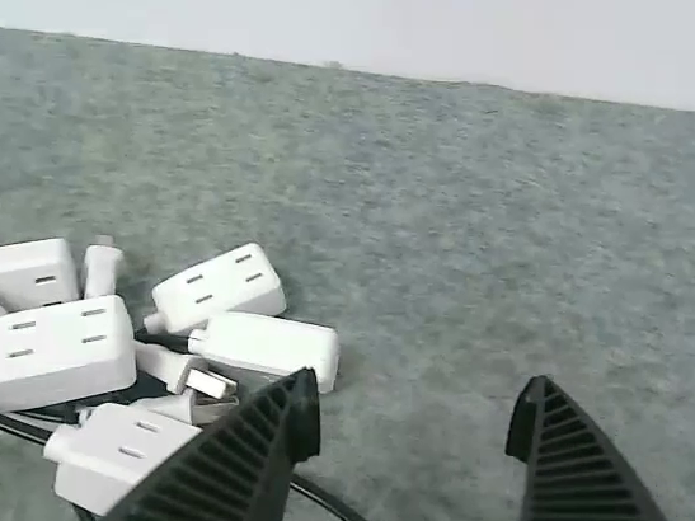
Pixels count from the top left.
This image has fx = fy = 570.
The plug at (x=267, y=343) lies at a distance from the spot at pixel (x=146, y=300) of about 68 millimetres.
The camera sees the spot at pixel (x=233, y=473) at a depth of 95 millimetres.
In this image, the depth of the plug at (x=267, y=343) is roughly 209 millimetres.
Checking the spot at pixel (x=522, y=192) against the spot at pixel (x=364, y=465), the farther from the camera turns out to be the spot at pixel (x=522, y=192).
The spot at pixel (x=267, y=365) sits 206 millimetres from the camera.
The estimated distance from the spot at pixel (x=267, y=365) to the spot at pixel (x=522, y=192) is 177 millimetres.
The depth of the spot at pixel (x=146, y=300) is 245 millimetres.
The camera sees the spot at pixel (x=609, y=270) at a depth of 272 millimetres.
